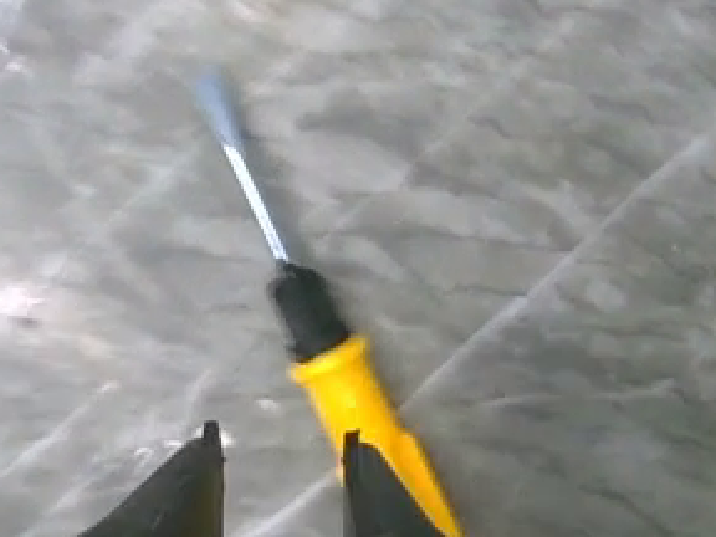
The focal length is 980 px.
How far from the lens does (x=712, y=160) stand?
22.9 centimetres

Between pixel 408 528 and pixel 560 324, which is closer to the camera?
pixel 408 528

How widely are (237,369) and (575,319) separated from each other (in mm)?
80

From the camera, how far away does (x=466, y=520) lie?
236 millimetres

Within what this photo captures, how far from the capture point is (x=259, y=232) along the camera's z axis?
22.9cm

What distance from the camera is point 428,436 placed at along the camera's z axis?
0.767ft

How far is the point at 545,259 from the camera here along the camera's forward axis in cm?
23.1

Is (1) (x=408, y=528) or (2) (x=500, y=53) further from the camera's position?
(2) (x=500, y=53)

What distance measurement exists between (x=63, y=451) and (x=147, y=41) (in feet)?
0.33

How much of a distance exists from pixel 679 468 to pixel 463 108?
100mm

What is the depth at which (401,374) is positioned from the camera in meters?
0.23

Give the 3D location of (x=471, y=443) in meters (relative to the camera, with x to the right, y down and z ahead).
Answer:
(0.027, 0.042, 0.234)

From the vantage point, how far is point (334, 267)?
0.23 metres

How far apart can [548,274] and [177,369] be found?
9.0cm

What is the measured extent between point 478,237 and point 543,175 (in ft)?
0.07

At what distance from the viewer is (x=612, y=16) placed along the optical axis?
0.743ft

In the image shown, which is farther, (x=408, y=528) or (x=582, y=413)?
(x=582, y=413)

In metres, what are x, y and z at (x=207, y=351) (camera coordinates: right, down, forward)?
(-0.036, 0.020, 0.231)

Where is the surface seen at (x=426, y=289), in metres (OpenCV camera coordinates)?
(0.016, 0.005, 0.231)

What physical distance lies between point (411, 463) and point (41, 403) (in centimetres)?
9.0

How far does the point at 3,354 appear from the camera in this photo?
0.23m
